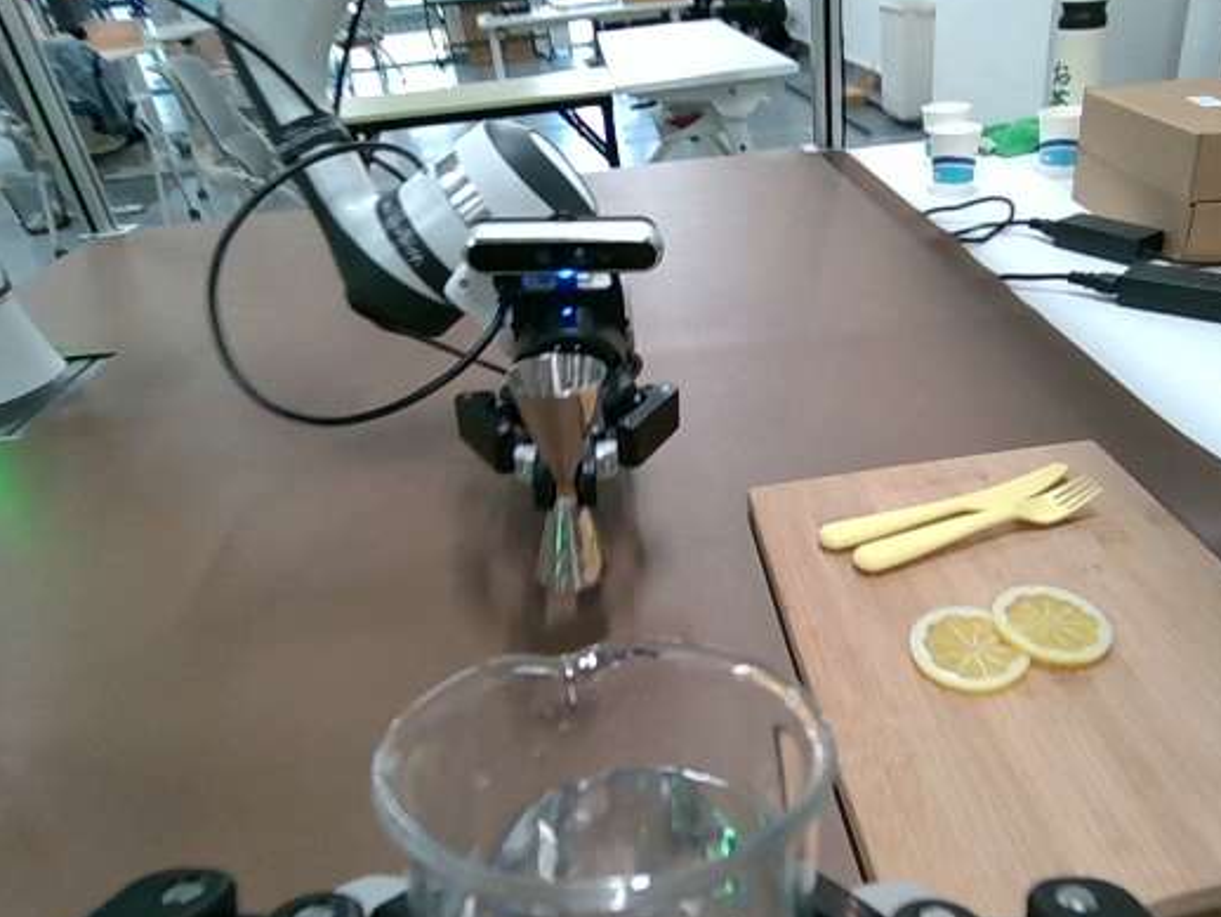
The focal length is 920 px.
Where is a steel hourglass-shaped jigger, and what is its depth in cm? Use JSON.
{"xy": [555, 387], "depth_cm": 46.3}
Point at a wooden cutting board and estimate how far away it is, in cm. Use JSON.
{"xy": [1205, 769], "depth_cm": 37.9}
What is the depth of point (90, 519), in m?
0.667
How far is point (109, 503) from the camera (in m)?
0.685
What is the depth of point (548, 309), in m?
0.497
